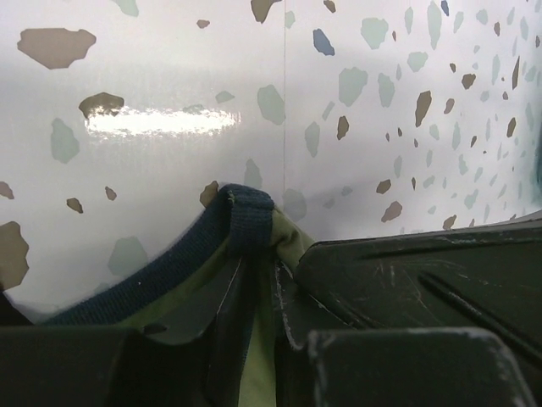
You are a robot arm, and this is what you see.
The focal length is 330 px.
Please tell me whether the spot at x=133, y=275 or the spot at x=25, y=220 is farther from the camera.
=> spot at x=133, y=275
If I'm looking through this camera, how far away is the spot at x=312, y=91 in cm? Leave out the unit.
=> 16.1
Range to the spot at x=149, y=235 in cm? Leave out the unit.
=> 12.9
